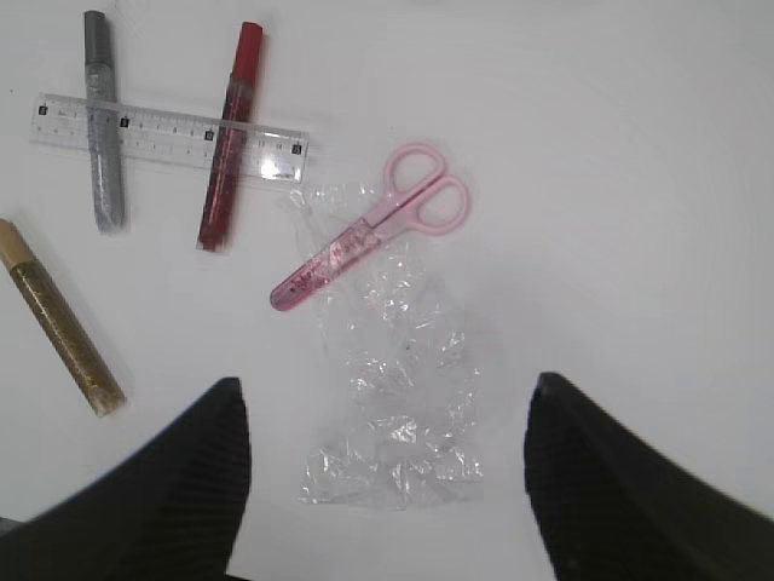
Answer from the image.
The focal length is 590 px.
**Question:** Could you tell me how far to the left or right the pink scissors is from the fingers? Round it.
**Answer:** Right by 1cm.

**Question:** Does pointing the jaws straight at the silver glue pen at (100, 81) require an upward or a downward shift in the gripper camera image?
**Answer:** Up.

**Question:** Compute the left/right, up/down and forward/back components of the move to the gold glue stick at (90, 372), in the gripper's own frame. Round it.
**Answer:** Left by 16cm; down by 11cm; forward by 18cm.

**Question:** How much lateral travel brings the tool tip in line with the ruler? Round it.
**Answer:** Left by 11cm.

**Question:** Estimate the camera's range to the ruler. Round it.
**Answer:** 33cm.

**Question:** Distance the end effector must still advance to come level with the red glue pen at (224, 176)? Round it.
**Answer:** 22cm.

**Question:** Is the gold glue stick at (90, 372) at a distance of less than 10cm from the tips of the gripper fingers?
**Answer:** No.

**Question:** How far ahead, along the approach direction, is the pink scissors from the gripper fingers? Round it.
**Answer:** 21cm.

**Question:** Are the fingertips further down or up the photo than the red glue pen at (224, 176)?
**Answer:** Down.

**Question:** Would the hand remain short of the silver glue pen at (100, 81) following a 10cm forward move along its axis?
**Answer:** Yes.

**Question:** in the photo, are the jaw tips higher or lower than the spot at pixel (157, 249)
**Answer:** Lower.

